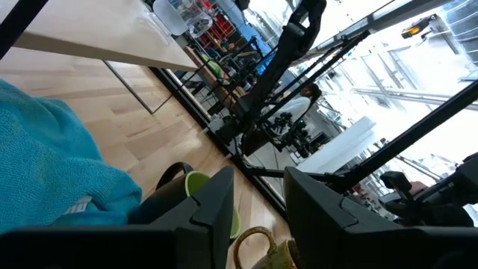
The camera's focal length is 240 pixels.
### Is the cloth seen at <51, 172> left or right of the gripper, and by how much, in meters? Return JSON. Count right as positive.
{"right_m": -0.181}

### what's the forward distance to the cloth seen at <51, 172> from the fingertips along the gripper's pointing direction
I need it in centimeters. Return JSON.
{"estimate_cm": 9.5}

